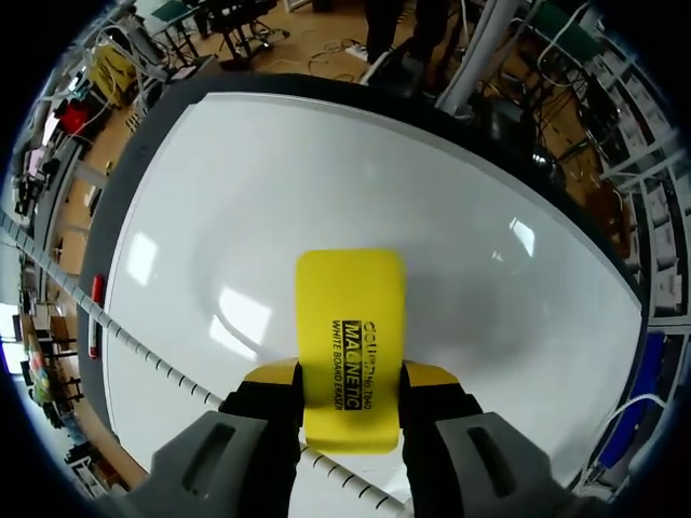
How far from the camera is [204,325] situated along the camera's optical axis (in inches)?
6.19

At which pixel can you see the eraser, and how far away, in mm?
(351, 345), 89 mm

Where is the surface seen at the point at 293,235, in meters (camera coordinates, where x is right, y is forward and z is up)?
(-0.043, 0.166, 0.021)

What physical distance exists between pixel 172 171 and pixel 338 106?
191 mm

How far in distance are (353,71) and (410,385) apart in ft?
5.52

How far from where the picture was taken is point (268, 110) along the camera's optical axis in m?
0.18

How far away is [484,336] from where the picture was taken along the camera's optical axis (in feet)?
0.51

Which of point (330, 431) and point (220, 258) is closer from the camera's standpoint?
point (330, 431)

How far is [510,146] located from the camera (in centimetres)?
65.0

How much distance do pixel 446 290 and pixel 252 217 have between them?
0.16 meters

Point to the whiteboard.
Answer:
(325,183)

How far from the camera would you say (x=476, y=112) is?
2.278 feet

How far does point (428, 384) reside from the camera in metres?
0.07

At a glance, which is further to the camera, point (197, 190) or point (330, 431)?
point (197, 190)

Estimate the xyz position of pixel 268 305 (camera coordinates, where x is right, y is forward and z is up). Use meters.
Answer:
(-0.061, 0.159, -0.031)

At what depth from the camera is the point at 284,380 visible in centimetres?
7.7

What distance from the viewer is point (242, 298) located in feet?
0.53

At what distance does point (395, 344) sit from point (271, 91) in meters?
0.27
